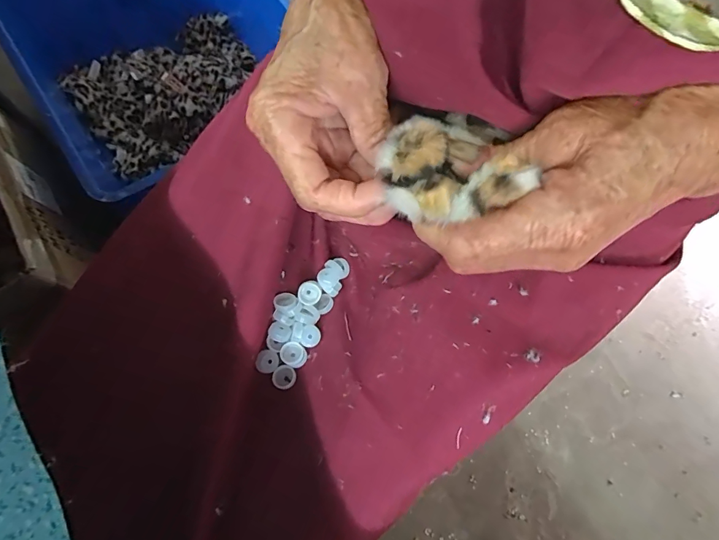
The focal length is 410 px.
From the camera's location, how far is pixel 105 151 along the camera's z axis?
3.044ft

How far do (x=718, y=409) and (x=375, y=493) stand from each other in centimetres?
110.1

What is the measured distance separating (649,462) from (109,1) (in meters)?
1.61

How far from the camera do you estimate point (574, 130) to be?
0.533 ft

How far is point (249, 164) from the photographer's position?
0.30 m

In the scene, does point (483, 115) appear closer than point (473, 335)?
Yes

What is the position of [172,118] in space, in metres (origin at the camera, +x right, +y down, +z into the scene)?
(-0.419, -0.339, 0.909)

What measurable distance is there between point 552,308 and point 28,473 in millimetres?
270

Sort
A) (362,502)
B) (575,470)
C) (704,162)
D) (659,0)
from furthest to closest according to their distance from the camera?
(575,470) → (362,502) → (704,162) → (659,0)

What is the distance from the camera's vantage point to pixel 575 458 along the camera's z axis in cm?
86.5

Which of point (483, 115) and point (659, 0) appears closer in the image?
point (659, 0)

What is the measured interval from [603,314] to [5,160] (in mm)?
763

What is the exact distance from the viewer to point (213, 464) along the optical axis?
0.824 ft

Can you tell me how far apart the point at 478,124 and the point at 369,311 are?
0.481ft

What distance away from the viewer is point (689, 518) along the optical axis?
864mm

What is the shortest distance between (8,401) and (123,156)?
0.95 metres

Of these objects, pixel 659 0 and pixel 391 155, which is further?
pixel 391 155

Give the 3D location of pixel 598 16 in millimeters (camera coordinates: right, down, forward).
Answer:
(70, -74, 118)

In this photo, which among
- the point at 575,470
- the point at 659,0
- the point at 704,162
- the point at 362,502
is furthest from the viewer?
the point at 575,470

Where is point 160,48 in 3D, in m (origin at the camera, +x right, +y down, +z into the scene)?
(-0.507, -0.563, 1.031)

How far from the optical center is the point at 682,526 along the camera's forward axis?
859mm

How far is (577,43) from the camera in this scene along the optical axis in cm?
13.5

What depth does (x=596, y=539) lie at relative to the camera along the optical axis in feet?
2.72
